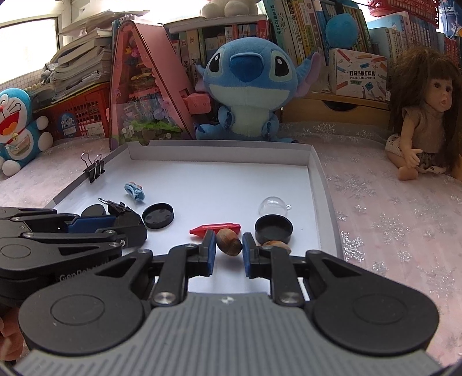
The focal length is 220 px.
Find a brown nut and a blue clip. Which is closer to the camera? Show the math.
Brown nut: at (228, 242), depth ≈ 13.9 cm
Blue clip: at (135, 191), depth ≈ 23.6 cm
Depths: 13.9 < 23.6
Closer to the camera: brown nut
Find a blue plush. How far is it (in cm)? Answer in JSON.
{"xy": [249, 75], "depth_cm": 27.0}
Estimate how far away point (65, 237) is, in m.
0.10
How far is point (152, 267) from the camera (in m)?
0.08
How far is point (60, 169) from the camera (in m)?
0.35
